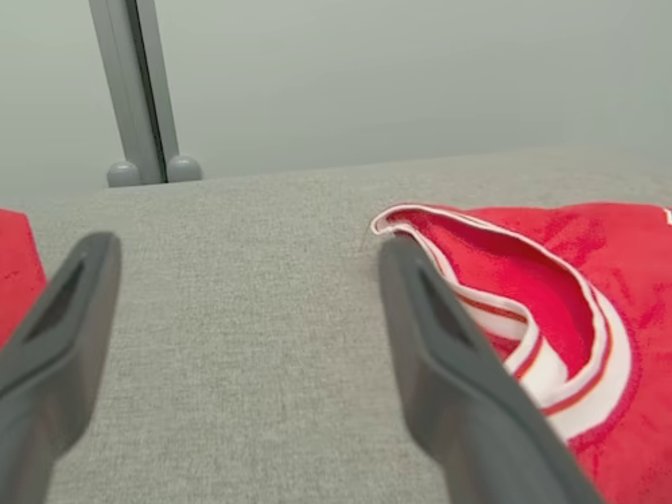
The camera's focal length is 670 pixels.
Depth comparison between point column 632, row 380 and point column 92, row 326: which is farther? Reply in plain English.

Point column 632, row 380 is the farther one.

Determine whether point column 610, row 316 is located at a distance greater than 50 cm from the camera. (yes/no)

No.

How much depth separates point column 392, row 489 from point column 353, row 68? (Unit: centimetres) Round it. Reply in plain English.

45 cm behind.

